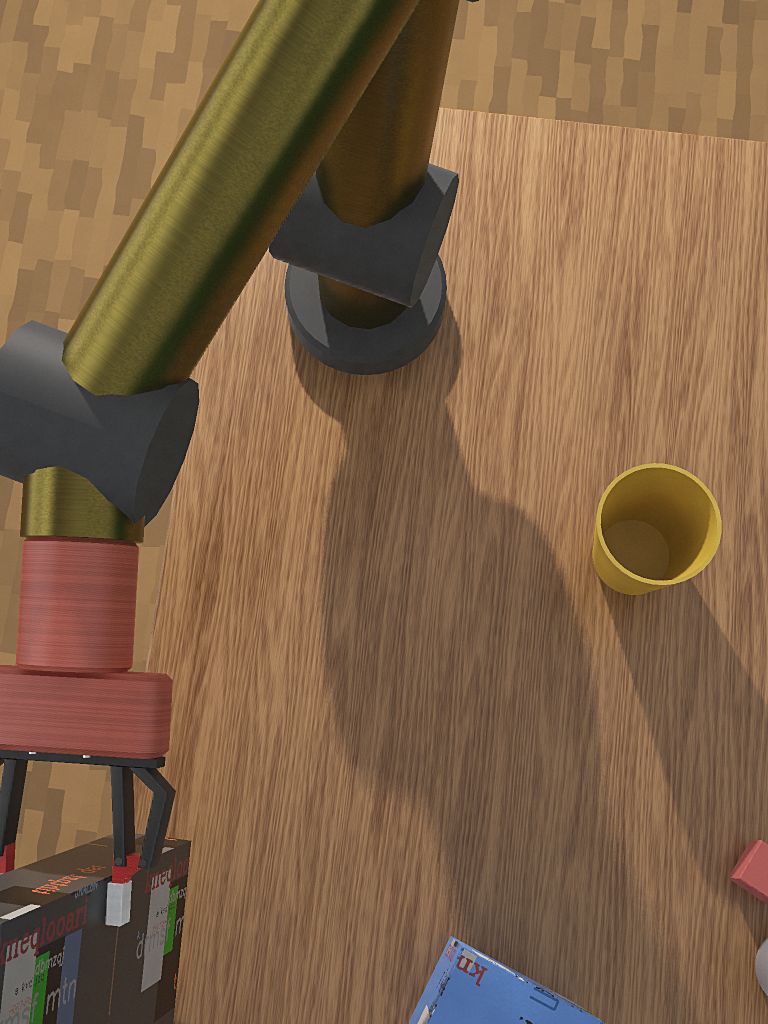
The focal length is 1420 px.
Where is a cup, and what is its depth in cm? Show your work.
Position in the image: (654, 529)
Edge pixels: (593, 545), (717, 505)
Size in the image = √((717 - 593)² + (545 - 505)²) = 130 px
True size ≈ 9.0 cm
Depth = focal length × true size / size in the image = 1420 × 9.0 / 130 = 98.3 cm
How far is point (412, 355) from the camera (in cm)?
110.3
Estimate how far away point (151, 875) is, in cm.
89.9
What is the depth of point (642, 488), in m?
1.026
